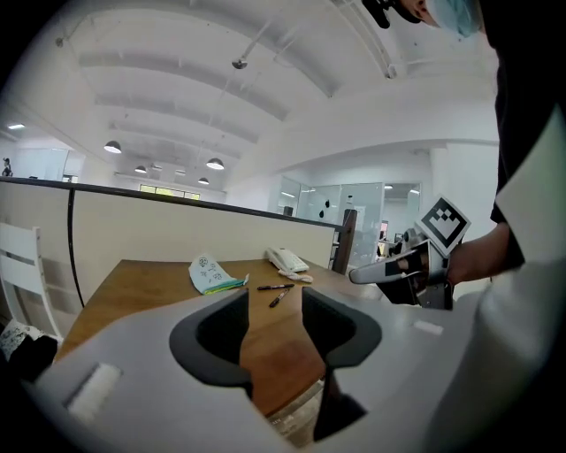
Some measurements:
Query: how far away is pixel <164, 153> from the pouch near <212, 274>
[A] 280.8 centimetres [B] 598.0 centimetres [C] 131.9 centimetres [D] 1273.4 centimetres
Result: [B] 598.0 centimetres
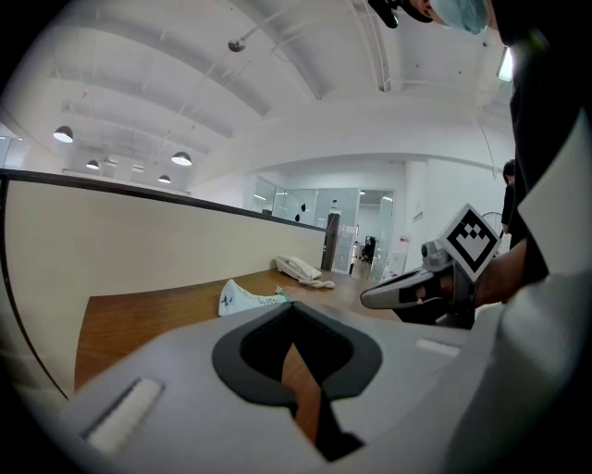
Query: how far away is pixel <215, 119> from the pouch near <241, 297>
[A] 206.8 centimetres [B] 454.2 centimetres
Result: [B] 454.2 centimetres
